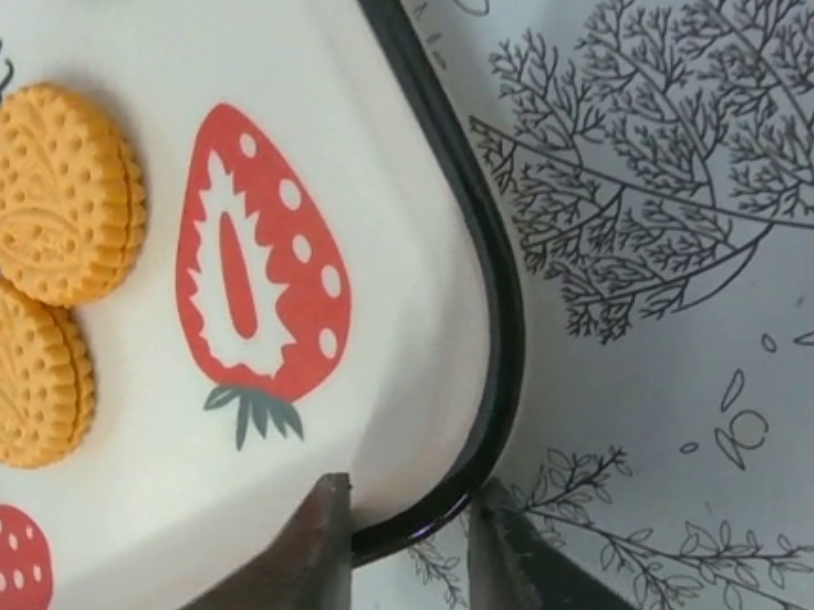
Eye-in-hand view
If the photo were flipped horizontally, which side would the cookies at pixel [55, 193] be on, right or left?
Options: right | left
right
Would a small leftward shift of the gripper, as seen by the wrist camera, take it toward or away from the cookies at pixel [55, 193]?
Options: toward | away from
toward
